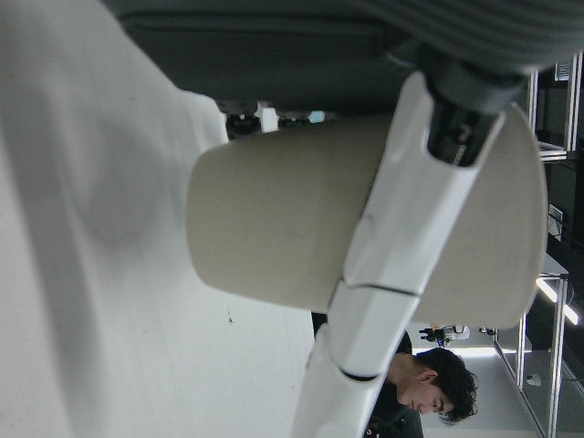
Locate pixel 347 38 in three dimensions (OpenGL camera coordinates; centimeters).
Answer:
(1.0, 3.2, -7.5)

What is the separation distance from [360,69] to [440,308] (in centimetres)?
6.5

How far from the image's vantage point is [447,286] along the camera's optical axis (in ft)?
0.347

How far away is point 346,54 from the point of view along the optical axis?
3.08 inches

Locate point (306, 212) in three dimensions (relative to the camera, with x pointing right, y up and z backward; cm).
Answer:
(0.3, 0.1, -11.1)

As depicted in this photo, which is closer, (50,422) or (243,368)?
(50,422)

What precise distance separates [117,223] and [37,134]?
0.157 feet

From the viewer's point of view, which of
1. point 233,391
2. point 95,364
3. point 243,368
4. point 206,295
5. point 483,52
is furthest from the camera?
point 243,368

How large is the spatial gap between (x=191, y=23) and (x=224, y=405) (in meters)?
0.251

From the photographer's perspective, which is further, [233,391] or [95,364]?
[233,391]

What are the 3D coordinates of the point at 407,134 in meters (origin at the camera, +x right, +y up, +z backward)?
(0.021, 0.015, -0.078)

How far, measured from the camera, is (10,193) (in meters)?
0.120

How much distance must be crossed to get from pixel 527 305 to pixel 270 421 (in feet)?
1.068

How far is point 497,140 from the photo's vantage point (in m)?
0.099

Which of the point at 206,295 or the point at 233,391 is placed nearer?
the point at 206,295

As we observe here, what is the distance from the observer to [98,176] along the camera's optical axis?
159 mm

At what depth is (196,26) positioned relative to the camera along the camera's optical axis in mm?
75

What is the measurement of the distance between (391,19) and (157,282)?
6.59 inches

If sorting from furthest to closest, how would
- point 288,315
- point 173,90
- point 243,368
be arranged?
point 288,315 > point 243,368 > point 173,90

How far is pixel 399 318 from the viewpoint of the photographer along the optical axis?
3.60 inches

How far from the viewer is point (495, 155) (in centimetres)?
9.9

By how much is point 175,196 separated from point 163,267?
0.039 meters

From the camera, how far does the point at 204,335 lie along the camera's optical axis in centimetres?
24.7
